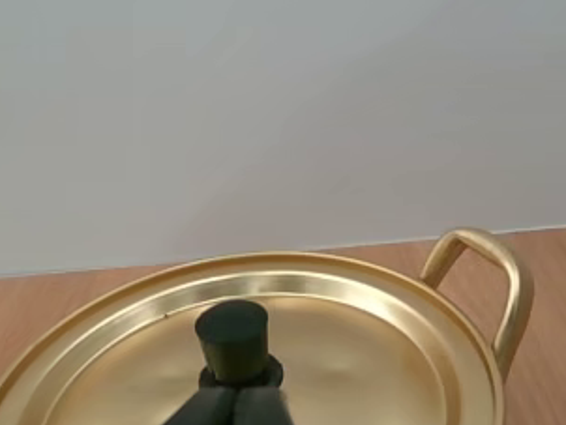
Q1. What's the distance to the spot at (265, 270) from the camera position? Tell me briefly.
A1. Looks like 296 mm.

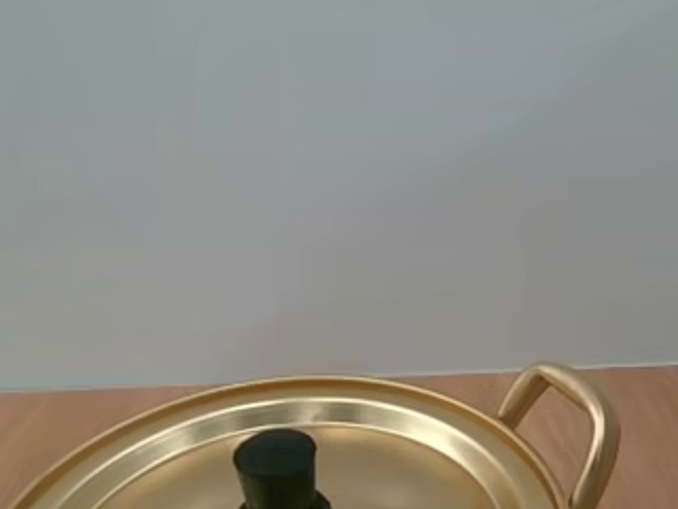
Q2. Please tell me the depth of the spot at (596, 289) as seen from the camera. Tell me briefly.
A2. Approximately 419 mm.

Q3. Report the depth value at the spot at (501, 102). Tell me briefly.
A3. I'd estimate 385 mm.

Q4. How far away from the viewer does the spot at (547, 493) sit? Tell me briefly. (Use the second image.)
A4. About 238 mm.

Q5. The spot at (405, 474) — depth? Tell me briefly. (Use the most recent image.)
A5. 265 mm from the camera.

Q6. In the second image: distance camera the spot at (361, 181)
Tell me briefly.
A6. 404 mm or so.

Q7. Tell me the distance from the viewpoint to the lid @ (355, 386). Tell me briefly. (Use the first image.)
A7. 244 mm or so.

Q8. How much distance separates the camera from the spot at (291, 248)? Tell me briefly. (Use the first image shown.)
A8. That's 448 mm.

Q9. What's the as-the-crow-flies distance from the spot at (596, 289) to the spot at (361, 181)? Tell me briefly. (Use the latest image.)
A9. Best guess: 134 mm.

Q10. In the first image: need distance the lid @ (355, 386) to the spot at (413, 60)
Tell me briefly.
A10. It comes to 210 mm.

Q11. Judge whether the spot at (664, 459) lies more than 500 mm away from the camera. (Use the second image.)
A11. nope

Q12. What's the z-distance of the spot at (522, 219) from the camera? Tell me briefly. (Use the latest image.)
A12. The depth is 406 mm.

